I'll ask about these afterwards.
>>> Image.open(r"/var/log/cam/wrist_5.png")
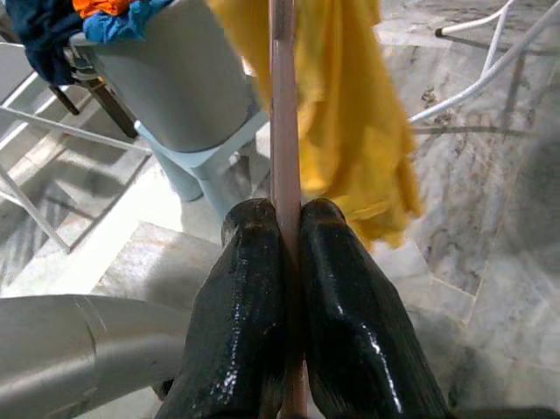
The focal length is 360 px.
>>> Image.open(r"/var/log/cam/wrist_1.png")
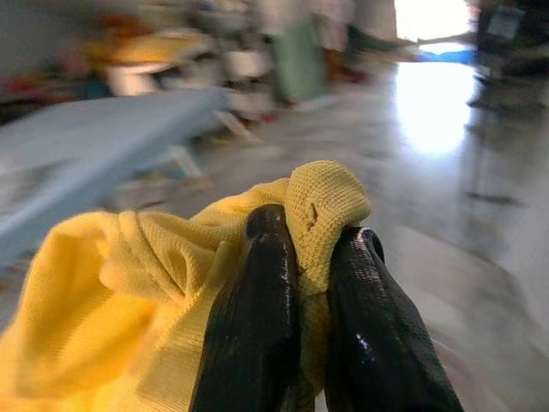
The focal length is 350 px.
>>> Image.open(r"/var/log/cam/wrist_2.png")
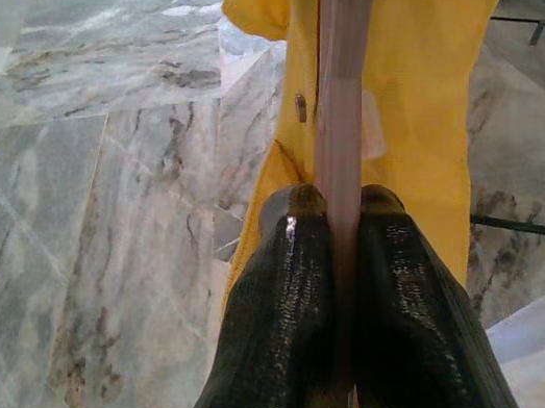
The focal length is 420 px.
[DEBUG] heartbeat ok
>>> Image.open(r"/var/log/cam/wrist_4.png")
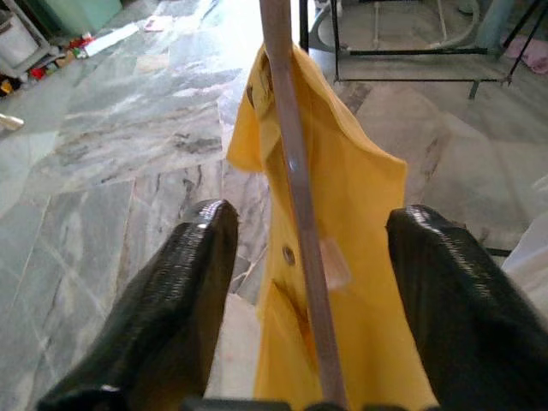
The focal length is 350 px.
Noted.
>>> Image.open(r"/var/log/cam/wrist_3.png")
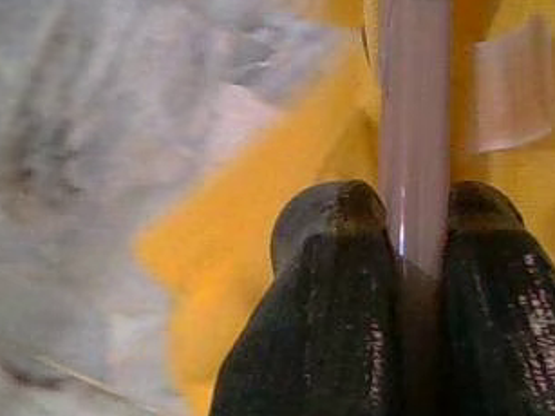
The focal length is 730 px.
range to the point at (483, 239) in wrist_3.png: 3 in
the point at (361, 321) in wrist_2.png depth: 3 in
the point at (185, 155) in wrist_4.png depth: 47 in
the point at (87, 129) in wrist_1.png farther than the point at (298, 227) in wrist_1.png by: 31 in
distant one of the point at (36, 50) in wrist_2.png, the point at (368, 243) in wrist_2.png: The point at (36, 50) in wrist_2.png
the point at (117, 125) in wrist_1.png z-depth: 33 in
